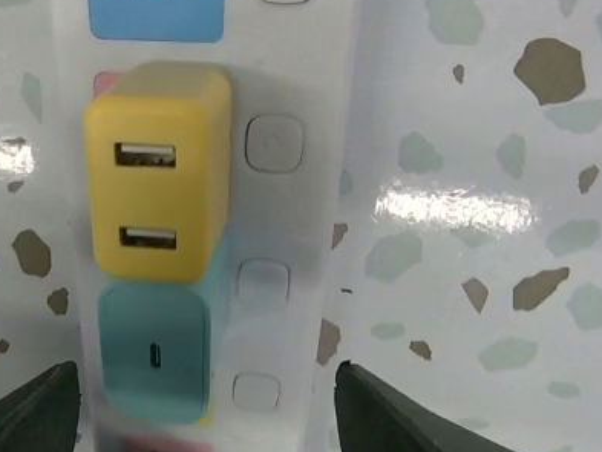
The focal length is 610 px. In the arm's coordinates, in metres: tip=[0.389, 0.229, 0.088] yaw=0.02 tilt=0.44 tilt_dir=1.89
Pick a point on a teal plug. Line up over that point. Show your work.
Teal plug: at (160, 327)
Where the gripper would land: (205, 377)
Error right in the picture ≈ -0.011 m
Error up in the picture ≈ 0.014 m
Picture right, in the arm's axes = (cos(yaw), sin(yaw)) = (cos(0.02), sin(0.02)) = (1.000, 0.020)
Picture up, in the arm's axes = (-sin(yaw), cos(yaw)) = (-0.020, 1.000)
Move = error right × picture right + error up × picture up = -0.011 × (1.000, 0.020) + 0.014 × (-0.020, 1.000) = (-0.011, 0.014) m
Target = tip + move = (0.389, 0.229) + (-0.011, 0.014) = (0.378, 0.243) m
Length of the move = √((-0.011)² + 0.014²) = 0.018 m
Lined up before the move (within 0.02 m)? 0.018 < 0.02, so yes
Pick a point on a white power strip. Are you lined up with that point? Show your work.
White power strip: at (285, 46)
Where the gripper would land: (205, 377)
Error right in the picture ≈ 0.014 m
Error up in the picture ≈ 0.074 m
Picture right, in the arm's axes = (cos(yaw), sin(yaw)) = (cos(0.02), sin(0.02)) = (1.000, 0.020)
Picture up, in the arm's axes = (-sin(yaw), cos(yaw)) = (-0.020, 1.000)
Move = error right × picture right + error up × picture up = 0.014 × (1.000, 0.020) + 0.074 × (-0.020, 1.000) = (0.013, 0.074) m
Target = tip + move = (0.389, 0.229) + (0.013, 0.074) = (0.402, 0.303) m
Length of the move = √(0.013² + 0.074²) = 0.075 m
Lined up (within 0.02 m)? 0.075 ≥ 0.02, so no
